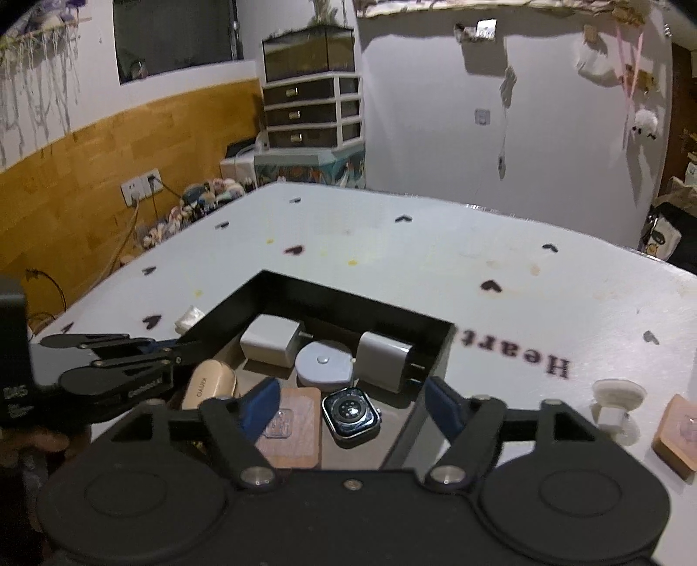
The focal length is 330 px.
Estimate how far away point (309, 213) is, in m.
0.59
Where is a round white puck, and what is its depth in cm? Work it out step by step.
Position in the image: (325, 364)
Edges: (294, 366), (353, 366)
Size in pixels = 353 − 294 = 59 px
Actual size ≈ 5.2 cm
Depth = focal length × actual size ÷ size in pixels = 330 × 5.2 ÷ 59 = 29.1 cm
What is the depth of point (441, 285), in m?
0.39
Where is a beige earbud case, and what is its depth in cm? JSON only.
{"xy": [209, 385], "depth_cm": 23.7}
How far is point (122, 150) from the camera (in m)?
0.83
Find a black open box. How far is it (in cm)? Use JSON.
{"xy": [331, 301], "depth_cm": 28.8}
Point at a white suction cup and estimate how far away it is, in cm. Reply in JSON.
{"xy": [617, 403], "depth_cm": 19.2}
